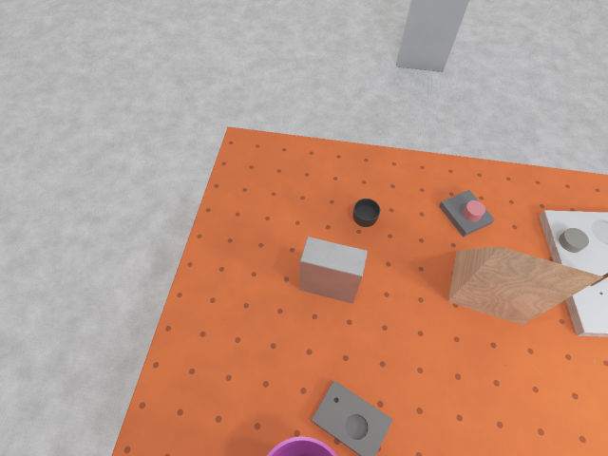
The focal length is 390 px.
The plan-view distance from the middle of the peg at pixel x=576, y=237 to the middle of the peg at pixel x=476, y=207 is 14 centimetres.
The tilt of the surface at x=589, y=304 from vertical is 90 deg.
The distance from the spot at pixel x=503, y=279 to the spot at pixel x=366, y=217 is 21 centimetres.
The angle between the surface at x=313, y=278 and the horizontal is 90 deg.
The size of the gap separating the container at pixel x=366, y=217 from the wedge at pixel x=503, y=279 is 12 centimetres.
